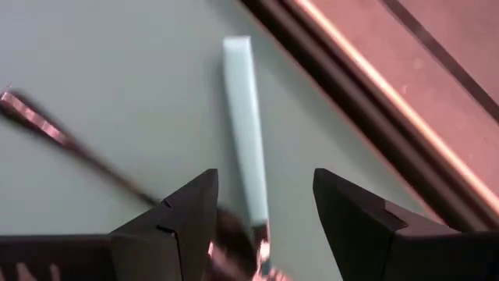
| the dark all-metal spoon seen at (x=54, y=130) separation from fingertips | 13 cm |
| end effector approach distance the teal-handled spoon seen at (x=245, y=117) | 5 cm |
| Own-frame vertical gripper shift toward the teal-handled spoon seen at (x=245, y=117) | up |
